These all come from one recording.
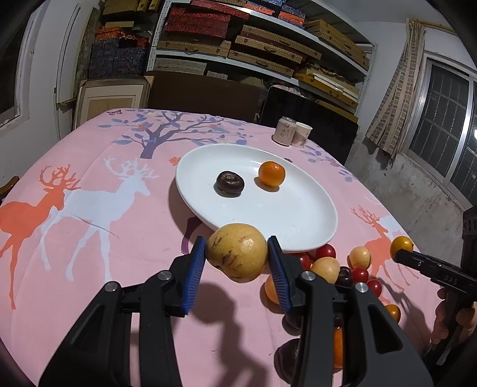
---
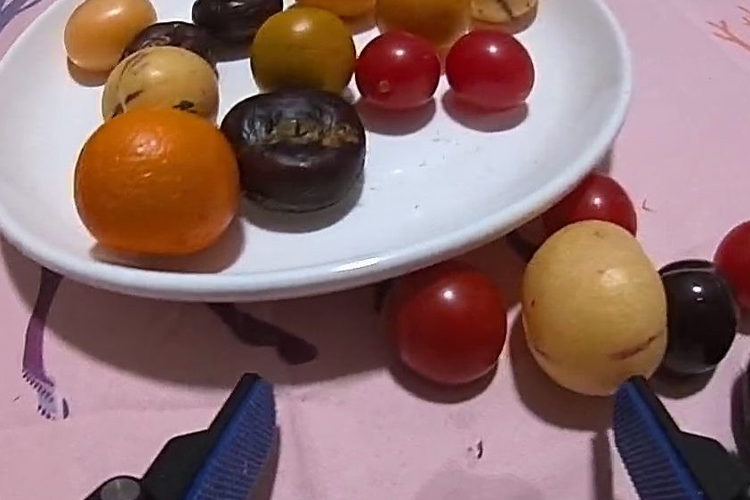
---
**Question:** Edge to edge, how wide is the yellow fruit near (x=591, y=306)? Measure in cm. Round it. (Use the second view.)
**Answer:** 3

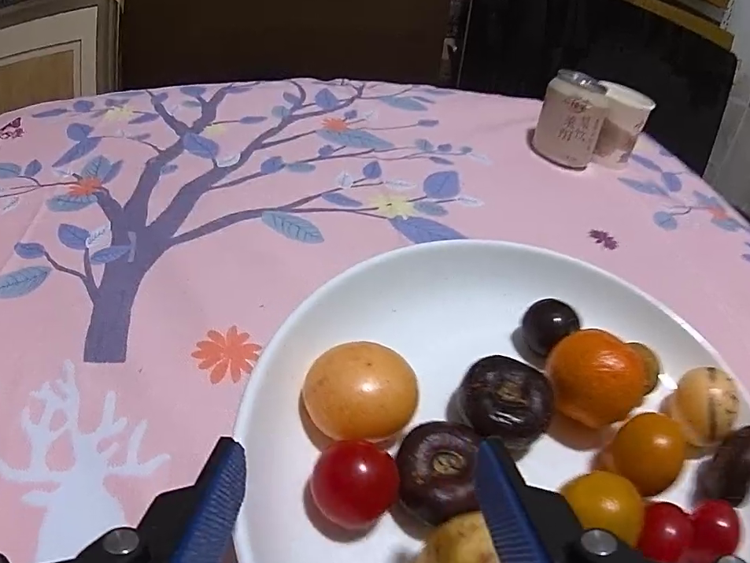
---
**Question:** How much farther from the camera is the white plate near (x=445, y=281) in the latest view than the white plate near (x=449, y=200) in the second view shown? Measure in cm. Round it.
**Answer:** 8

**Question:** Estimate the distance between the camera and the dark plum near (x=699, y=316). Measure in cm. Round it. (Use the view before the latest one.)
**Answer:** 13

